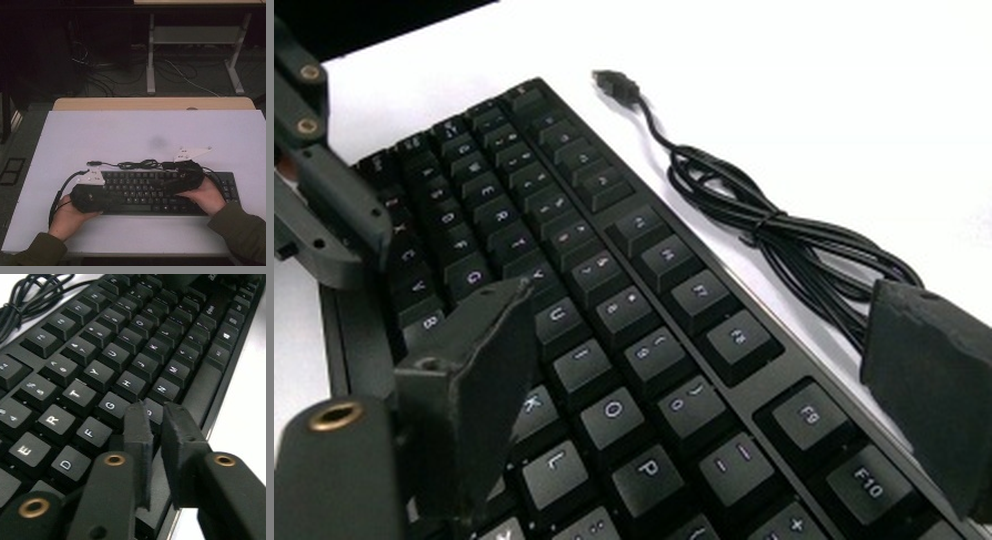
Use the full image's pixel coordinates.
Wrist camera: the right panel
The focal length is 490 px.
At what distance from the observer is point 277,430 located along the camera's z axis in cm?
17.1

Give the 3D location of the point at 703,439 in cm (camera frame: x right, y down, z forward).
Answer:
(1.8, 4.3, 12.2)

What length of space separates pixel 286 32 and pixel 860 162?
224 mm

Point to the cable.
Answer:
(782,239)

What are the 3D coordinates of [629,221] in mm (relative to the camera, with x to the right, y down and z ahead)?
(-1, -17, 174)

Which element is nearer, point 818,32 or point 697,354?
point 697,354

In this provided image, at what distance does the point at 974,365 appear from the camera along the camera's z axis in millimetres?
65

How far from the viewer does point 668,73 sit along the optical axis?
0.915 feet

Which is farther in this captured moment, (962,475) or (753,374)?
(753,374)

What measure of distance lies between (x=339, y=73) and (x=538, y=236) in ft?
0.916

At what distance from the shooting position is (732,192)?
20.1 centimetres

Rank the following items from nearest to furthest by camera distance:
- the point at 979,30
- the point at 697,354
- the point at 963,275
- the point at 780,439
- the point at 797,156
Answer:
the point at 780,439 → the point at 697,354 → the point at 963,275 → the point at 797,156 → the point at 979,30

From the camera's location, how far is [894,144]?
20.8 centimetres

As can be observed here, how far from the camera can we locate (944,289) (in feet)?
0.519

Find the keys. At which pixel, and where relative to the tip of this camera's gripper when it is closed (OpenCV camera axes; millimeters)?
[624,295], offset (-15, 1, 41)

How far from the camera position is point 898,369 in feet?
0.272

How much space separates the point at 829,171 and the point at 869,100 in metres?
0.057

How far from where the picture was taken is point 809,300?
16.1 cm

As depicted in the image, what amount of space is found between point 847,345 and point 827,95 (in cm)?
14.5
